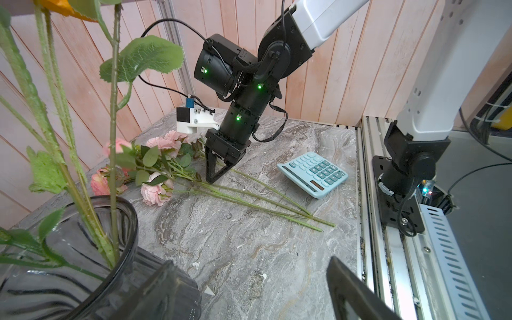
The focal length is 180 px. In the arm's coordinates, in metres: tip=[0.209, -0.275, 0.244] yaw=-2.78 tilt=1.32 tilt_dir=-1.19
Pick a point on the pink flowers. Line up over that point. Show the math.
Pink flowers: pixel (155, 191)
Where the gripper would land: below the image
Offset right in the image: about -0.229 m
Offset up in the image: about 0.222 m
Image right, in the arm's axes = (cos(yaw), sin(yaw)) = (cos(-2.78), sin(-2.78)) = (-0.935, -0.354)
Image up, in the arm's axes = (-sin(yaw), cos(yaw)) = (0.354, -0.935)
Move = offset right * image right + offset up * image up = -0.229 * (-0.935, -0.354) + 0.222 * (0.354, -0.935) = (0.293, -0.127) m
New position = tip + move = (0.209, -0.275) + (0.293, -0.127) = (0.502, -0.402) m
Length of the move = sqrt(0.293^2 + (-0.127)^2) = 0.319 m
Already lined up (within 0.02 m)? 0.319 >= 0.02, so no
